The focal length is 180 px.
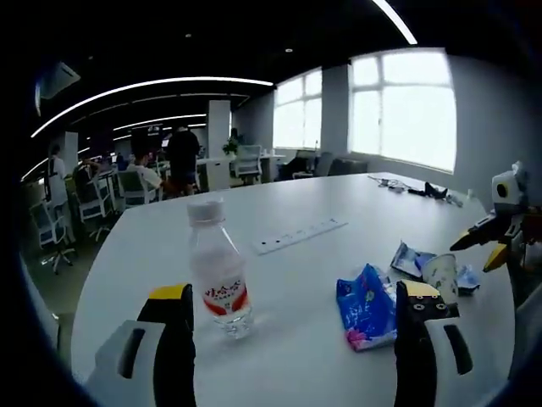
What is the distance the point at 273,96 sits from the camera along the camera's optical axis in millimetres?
4025

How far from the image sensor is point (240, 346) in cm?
16.8

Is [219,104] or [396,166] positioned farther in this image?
[219,104]

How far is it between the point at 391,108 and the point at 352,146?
0.952 metres

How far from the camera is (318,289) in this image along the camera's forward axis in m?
0.272

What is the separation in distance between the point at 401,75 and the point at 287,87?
2782mm

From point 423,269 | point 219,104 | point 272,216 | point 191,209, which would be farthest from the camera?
point 219,104

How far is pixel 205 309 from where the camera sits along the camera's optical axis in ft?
0.713

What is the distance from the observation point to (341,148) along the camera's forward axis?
2.832 m

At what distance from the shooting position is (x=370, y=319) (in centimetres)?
19.2

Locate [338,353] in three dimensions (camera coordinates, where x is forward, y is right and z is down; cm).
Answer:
(16.0, 5.9, 17.3)

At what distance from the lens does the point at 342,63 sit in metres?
2.262

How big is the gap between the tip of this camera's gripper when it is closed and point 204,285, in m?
0.072

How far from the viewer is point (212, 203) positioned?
0.129 metres

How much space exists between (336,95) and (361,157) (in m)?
1.213

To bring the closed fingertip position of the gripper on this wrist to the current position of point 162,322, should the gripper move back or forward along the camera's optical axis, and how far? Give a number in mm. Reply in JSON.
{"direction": "back", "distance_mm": 72}

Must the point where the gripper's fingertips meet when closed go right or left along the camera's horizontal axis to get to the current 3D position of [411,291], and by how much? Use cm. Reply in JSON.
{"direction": "right", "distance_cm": 7.5}

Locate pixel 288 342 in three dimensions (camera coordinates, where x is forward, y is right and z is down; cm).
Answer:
(17.8, -0.1, 16.5)

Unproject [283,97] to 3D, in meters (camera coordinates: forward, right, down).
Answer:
(3.804, -0.144, -2.727)

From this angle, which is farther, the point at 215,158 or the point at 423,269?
the point at 215,158

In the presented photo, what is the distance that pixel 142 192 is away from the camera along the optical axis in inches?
62.54

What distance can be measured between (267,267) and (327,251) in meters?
0.137

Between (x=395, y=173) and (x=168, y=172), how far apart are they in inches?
130.36

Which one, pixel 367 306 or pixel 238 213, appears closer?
pixel 367 306

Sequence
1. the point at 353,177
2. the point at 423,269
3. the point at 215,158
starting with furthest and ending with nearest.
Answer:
the point at 215,158 → the point at 353,177 → the point at 423,269

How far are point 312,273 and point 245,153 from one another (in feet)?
9.869

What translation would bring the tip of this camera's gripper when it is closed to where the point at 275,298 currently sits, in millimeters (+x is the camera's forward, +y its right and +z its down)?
(129, -18, 87)
